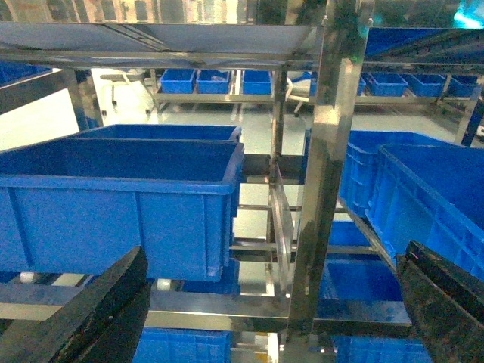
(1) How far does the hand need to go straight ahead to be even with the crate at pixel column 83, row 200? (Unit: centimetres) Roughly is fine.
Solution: Approximately 30 centimetres
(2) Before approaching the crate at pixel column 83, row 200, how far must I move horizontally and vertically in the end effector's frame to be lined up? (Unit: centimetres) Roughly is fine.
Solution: Left 25 centimetres / down 17 centimetres
